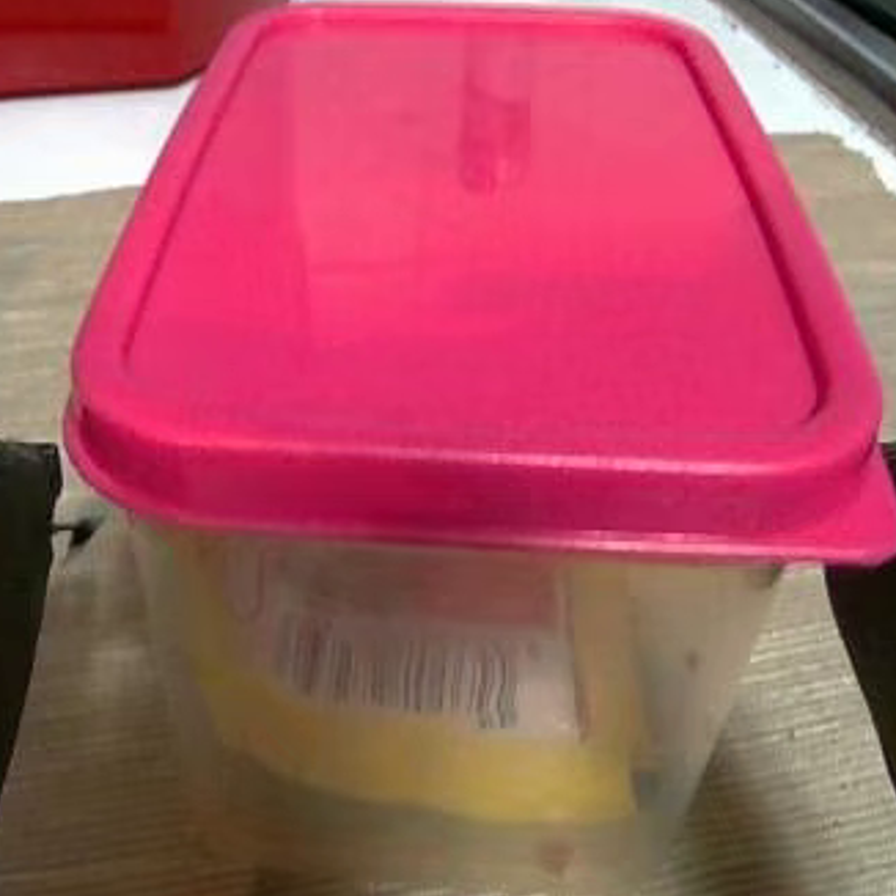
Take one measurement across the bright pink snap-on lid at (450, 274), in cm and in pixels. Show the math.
Actual size ≈ 6.0 cm
Edges: (113, 258), (841, 294)
Size in the image = √((841 − 113)² + (294 − 258)²) = 729 px
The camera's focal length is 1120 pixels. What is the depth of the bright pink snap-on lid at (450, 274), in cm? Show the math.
Depth = focal length × actual size / size in the image = 1120 × 6.0 / 729 = 9.2 cm
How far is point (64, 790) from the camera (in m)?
0.117
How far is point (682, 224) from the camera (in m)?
0.103
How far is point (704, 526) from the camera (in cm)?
7.3
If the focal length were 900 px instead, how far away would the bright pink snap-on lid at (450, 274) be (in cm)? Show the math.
Depth = focal length × actual size / size in the image = 900 × 6.0 / 729 = 7.4 cm
